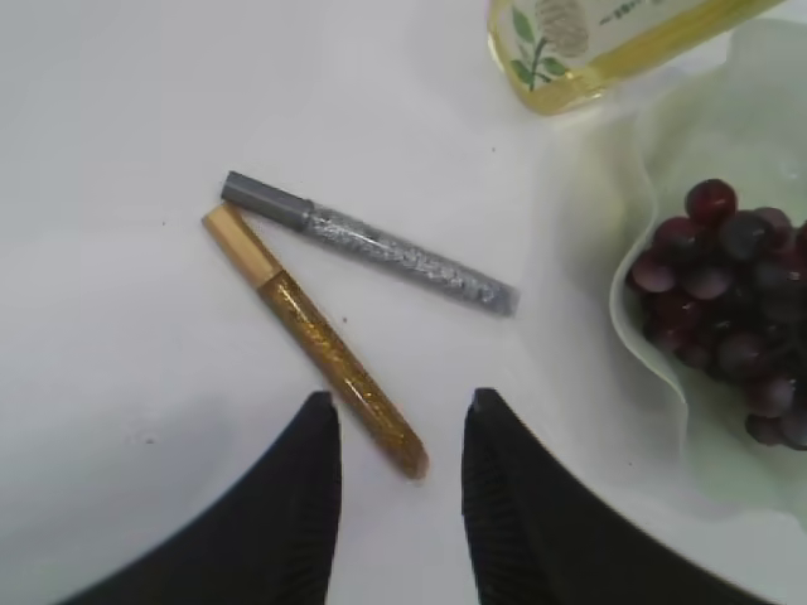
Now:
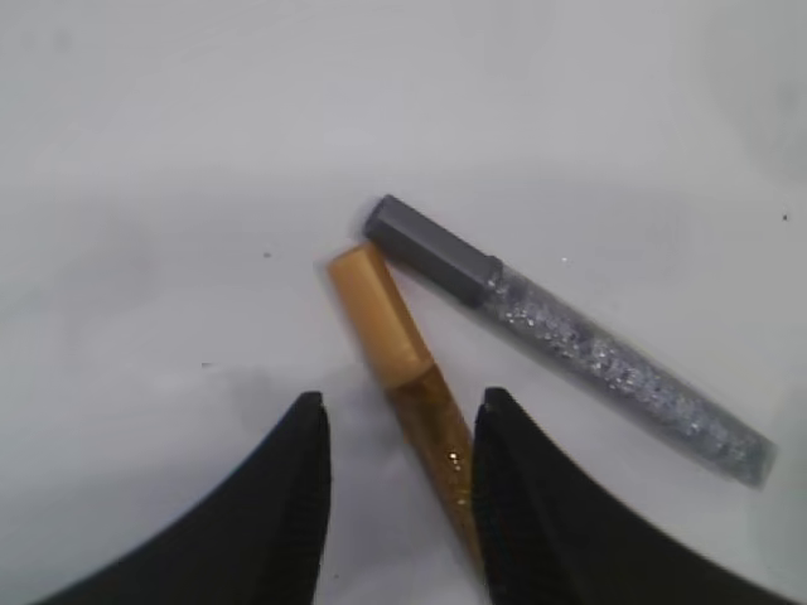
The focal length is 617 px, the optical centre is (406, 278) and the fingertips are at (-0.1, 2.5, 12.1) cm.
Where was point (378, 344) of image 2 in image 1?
[244, 262]
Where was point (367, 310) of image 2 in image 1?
[232, 241]
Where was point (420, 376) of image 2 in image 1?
[274, 277]
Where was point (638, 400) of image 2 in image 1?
[417, 271]
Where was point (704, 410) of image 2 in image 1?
[460, 271]
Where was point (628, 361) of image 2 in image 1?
[405, 248]
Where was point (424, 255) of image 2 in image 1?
[260, 203]
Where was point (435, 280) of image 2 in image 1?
[272, 218]
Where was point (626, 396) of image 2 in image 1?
[408, 270]
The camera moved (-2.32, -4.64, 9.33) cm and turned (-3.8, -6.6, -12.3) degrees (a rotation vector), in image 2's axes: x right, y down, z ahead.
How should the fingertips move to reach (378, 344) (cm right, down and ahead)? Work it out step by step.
Same point in image 1: (244, 262)
Lens distortion: small
Corrected for the turn = (244, 262) rotated by (3.8, 6.6, 12.3) degrees = (328, 196)
Parallax in y = 196 − 344 = -148 px
Pixels from centre = 196 − 278 = -82 px
Depth = (focal length × move down − pixels from centre × move ahead) / parallax = (617 × (-4.64) − (-82) × 9.33) / (-148) = (-2862.88 − (-765.06)) / (-148) = -2097.82 / (-148) = 14.2 cm
Right of the camera = (x − centre x) × depth / focal length = (378 − 406) × 14.2 / 617 = -0.6 cm
Down from the camera = (y − centre y) × depth / focal length = (344 − 278) × 14.2 / 617 = 1.5 cm
From the fingertips = (right, down, depth) − fingertips = (-0.6, 1.5, 14.2) − (-0.1, 2.5, 12.1) = (-0.5, -1.0, 2.1) cm
Between the fingers? no
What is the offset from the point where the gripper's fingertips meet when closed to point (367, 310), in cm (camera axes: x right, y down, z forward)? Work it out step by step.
Same point in image 1: (232, 241)
Lens distortion: small
Corrected for the turn = (232, 241) rotated by (3.8, 6.6, 12.3) degrees = (321, 173)
Parallax in y = 173 − 310 = -137 px
Pixels from centre = 173 − 278 = -105 px
Depth = (focal length × move down − pixels from centre × move ahead) / parallax = (617 × (-4.64) − (-105) × 9.33) / (-137) = (-2862.88 − (-979.65)) / (-137) = -1883.23 / (-137) = 13.7 cm
Right of the camera = (x − centre x) × depth / focal length = (367 − 406) × 13.7 / 617 = -0.9 cm
Down from the camera = (y − centre y) × depth / focal length = (310 − 278) × 13.7 / 617 = 0.7 cm
From the fingertips = (right, down, depth) − fingertips = (-0.9, 0.7, 13.7) − (-0.1, 2.5, 12.1) = (-0.8, -1.8, 1.6) cm
Between the fingers? no
